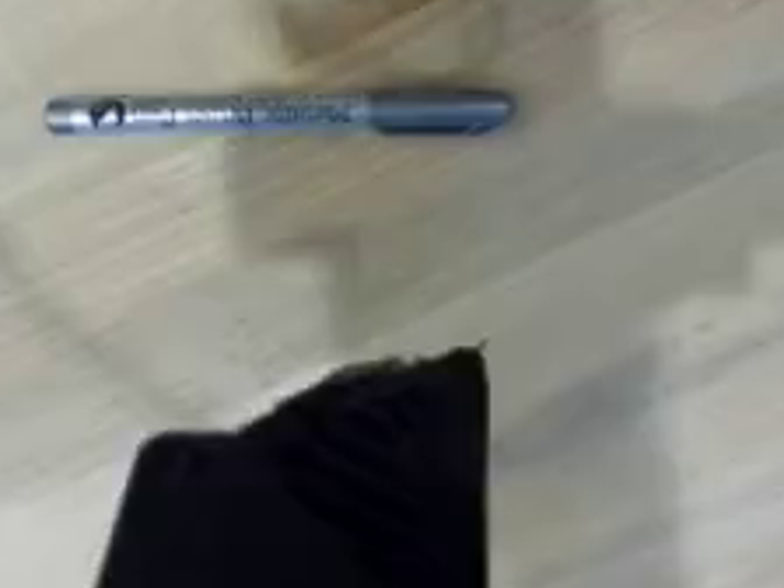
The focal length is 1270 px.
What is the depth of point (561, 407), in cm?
44.1
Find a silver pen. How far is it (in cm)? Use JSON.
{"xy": [407, 113], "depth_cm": 40.0}
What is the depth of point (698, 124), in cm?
42.2
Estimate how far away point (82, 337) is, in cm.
41.2
